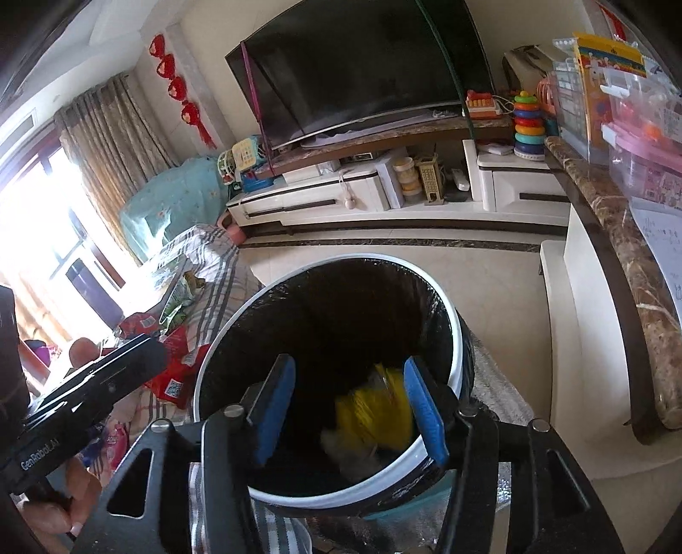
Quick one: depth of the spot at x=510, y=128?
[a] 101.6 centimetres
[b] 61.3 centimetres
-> [b]
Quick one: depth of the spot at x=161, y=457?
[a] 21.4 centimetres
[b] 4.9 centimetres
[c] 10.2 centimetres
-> [b]
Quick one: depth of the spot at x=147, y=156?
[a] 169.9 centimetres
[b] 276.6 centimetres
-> [a]
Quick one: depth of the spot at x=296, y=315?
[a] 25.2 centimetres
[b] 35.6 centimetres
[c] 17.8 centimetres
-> [a]
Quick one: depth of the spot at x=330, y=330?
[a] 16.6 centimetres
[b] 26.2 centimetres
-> [b]
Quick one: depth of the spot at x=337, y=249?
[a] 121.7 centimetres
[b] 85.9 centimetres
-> [a]
